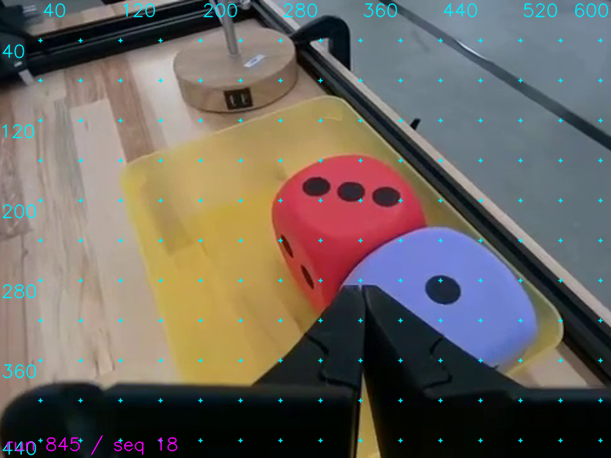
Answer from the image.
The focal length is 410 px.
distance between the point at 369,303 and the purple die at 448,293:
5.0 inches.
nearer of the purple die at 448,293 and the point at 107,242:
The purple die at 448,293.
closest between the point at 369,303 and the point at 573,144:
The point at 369,303.
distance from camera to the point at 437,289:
8.1 inches.
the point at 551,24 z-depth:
88.9 inches.
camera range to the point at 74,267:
13.4 inches.
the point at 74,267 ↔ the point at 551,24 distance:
108.0 inches.
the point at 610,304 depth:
46.0 inches.
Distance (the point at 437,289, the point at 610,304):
50.5 inches.
